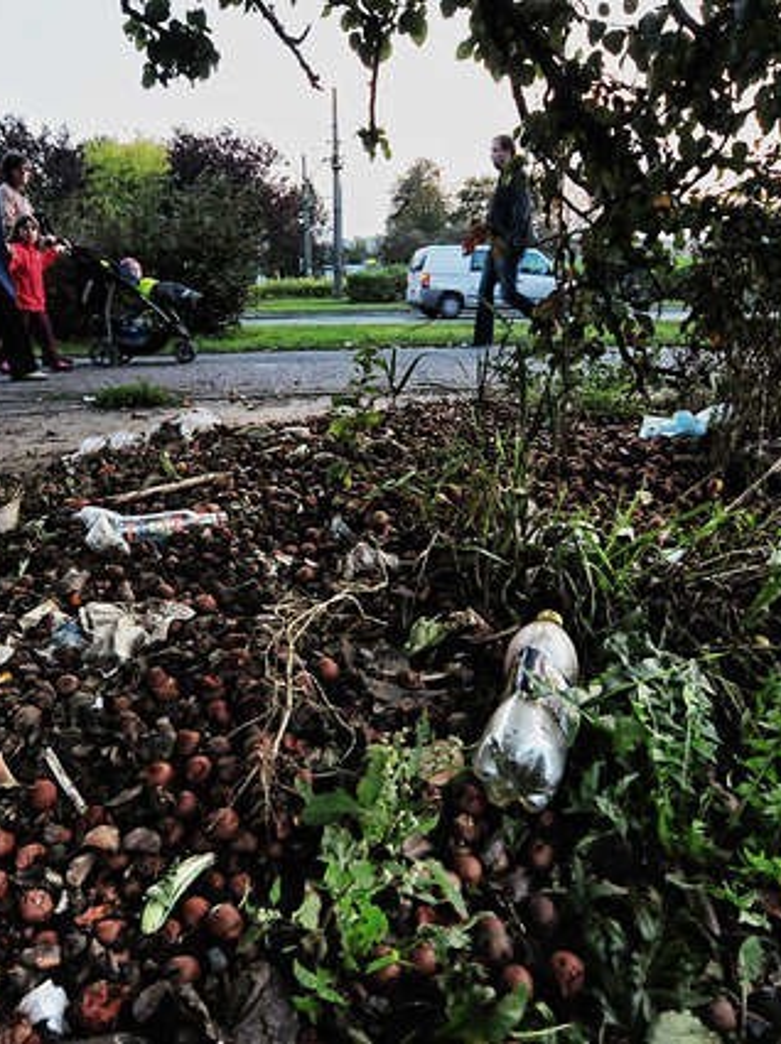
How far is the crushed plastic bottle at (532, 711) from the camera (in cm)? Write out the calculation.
Edge pixels: (558, 615), (498, 806)
Real span ≈ 33.4 cm
Apparent span = √((558 − 498)² + (806 − 615)²) = 200 px
Focal length ≈ 770 px
Depth = focal length × real span ÷ apparent span = 770 × 33.4 ÷ 200 = 128.6 cm
